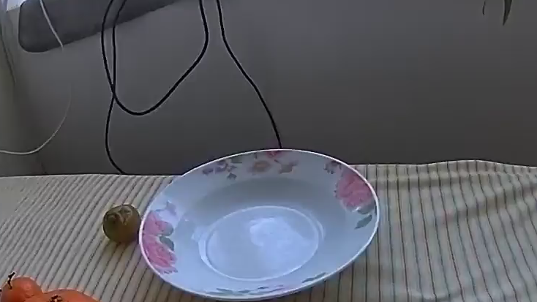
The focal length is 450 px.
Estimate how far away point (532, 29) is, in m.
0.515
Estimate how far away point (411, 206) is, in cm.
37.1
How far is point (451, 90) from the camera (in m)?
0.570
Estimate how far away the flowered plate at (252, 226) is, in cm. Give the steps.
Physical size ≈ 17.4 cm
Edges: (140, 238), (378, 212)
Apparent size = sqrt((378 - 140)^2 + (238 - 212)^2) = 239 px
Depth = focal length * physical size / apparent size = 450 * 17.4 / 239 = 32.8 cm
